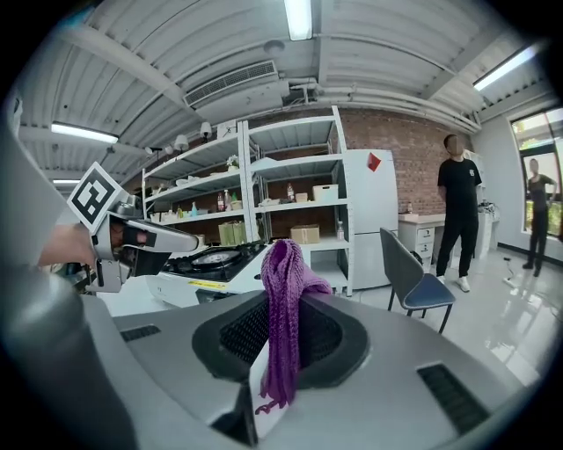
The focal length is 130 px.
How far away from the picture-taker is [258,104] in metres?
1.509

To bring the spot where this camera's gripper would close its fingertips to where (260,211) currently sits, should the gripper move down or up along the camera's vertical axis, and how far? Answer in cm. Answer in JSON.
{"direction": "up", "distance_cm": 18.9}

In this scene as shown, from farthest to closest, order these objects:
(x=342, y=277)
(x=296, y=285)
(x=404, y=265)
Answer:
(x=342, y=277) > (x=404, y=265) > (x=296, y=285)

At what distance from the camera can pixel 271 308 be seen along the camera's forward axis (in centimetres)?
9.0

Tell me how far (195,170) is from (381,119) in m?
3.215

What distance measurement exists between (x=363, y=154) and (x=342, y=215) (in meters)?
0.696

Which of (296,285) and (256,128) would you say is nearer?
(296,285)

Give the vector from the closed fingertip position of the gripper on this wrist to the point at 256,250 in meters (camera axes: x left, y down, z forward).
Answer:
(0.064, 0.015, 0.252)

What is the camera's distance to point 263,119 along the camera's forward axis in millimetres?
1806

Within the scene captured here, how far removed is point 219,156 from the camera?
5.458 feet

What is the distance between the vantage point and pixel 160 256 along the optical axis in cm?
16.1

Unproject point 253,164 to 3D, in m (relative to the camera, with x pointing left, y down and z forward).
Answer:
(0.287, -0.612, 1.258)

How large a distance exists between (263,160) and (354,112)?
1.790 metres

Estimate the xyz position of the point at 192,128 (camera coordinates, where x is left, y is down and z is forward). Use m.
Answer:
(1.771, -1.904, 1.977)

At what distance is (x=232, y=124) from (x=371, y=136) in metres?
1.969

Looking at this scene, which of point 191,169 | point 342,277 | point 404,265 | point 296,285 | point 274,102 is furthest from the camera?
point 191,169

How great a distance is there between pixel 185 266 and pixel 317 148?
200.9 cm

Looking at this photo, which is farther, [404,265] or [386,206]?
[386,206]

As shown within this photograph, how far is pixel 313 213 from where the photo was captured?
1837mm

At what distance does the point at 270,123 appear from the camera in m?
1.797

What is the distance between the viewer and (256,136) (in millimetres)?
1332

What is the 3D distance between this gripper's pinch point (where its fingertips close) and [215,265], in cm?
20.5

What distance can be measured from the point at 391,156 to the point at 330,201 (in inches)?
33.45

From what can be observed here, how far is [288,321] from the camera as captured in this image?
84 mm

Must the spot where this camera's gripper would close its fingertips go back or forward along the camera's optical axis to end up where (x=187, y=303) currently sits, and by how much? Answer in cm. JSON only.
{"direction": "forward", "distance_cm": 9.1}

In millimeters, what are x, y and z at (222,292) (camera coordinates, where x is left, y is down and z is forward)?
(88, 98, 173)

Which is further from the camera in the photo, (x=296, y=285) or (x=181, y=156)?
(x=181, y=156)
